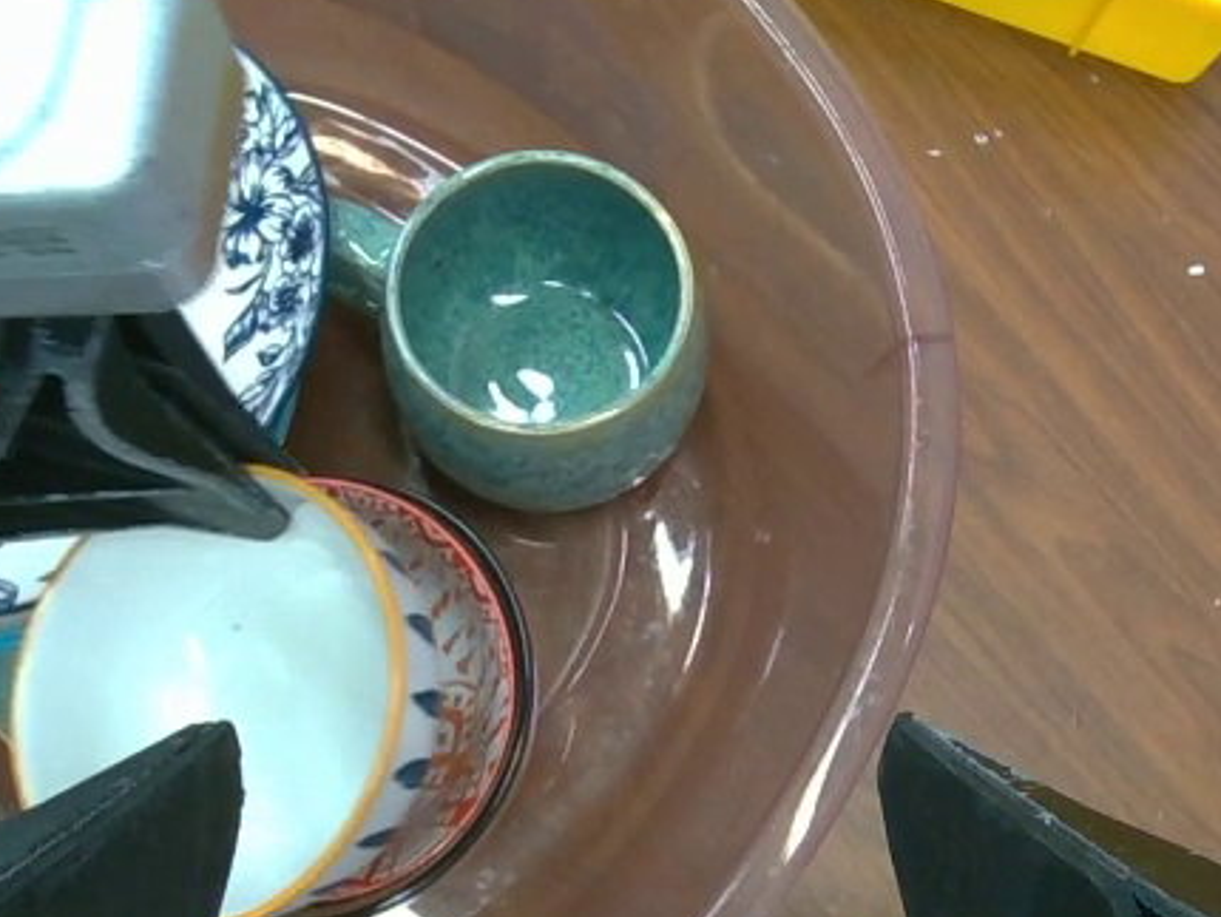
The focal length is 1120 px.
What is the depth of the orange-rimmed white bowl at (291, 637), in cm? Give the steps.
Actual span ≈ 11.0 cm
Edges: (59, 574), (413, 800)
Apparent span = √((413 − 59)² + (800 − 574)²) = 420 px
Depth = focal length × actual span / apparent span = 1120 × 11.0 / 420 = 29.3 cm
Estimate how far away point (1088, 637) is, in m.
0.40
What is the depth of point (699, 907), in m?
0.24
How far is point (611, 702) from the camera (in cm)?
40.3
